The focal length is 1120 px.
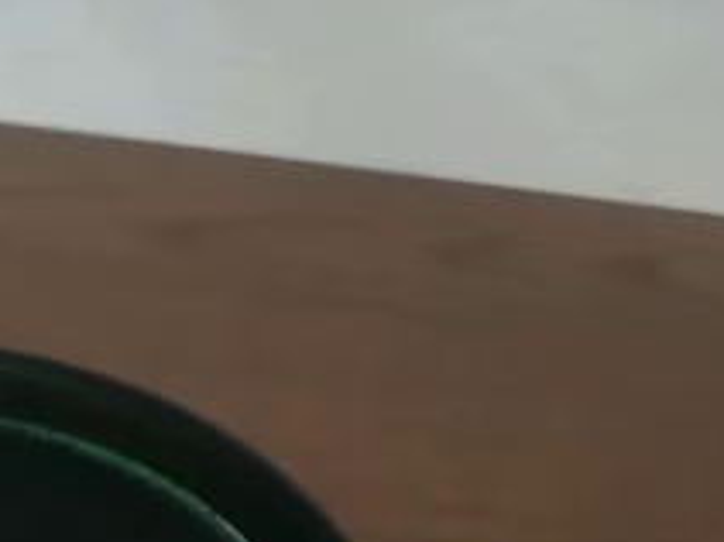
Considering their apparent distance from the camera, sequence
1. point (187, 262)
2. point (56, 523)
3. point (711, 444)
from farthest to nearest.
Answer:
point (187, 262)
point (711, 444)
point (56, 523)

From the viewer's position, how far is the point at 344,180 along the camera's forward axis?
0.611 metres

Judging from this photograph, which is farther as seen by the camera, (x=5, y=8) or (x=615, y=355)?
(x=5, y=8)

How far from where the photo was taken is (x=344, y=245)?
1.774 feet

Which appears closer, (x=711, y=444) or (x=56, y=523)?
(x=56, y=523)

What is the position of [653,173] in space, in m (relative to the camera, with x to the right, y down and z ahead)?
(0.161, -0.053, 0.608)

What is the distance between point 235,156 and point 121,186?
0.074 meters

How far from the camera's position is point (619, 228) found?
58.9cm

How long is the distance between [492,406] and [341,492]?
0.082 m

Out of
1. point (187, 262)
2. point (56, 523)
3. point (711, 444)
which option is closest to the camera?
point (56, 523)

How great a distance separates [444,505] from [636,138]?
0.296 metres

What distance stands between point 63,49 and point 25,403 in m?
0.272

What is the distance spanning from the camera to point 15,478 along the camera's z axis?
365 mm

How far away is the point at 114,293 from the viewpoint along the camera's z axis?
0.482m

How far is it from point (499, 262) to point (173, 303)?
0.160 m

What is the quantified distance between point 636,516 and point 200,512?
0.487ft

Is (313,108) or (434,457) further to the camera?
(313,108)

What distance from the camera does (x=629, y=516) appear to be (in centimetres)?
37.8

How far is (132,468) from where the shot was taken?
1.213 ft

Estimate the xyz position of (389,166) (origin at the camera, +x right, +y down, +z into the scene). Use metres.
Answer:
(0.016, -0.057, 0.621)

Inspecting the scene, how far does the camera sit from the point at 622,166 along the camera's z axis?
0.608 metres

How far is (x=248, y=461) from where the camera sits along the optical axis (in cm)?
36.2

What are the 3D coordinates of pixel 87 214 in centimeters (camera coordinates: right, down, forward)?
(-13.1, -2.7, 54.5)
